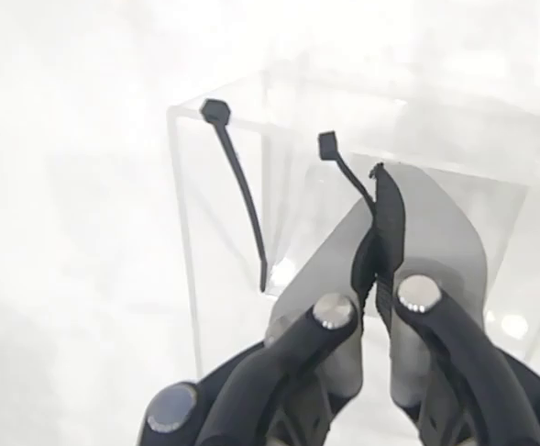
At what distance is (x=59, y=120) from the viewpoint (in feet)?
0.522

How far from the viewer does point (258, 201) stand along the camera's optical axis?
0.470 feet

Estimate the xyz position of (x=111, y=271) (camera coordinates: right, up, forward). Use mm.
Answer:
(-58, -18, 195)

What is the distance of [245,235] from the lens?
15.4 cm

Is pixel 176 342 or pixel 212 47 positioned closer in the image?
pixel 212 47

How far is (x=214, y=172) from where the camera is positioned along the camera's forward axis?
0.143 m

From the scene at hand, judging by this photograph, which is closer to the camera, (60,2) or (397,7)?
(397,7)

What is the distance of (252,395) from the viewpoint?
75 millimetres

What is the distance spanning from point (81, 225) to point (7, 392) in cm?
15.5

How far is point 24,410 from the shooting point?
0.297m

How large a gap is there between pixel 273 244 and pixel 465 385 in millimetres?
93

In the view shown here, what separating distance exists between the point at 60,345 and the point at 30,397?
0.211ft

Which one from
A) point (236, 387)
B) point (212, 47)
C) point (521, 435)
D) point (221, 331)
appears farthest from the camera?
point (221, 331)

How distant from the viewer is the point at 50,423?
29.5cm

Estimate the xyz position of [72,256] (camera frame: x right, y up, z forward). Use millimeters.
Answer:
(-72, -12, 198)

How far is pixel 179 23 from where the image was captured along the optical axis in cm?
12.0

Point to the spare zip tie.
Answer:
[245,192]

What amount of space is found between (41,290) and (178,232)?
8.6 cm
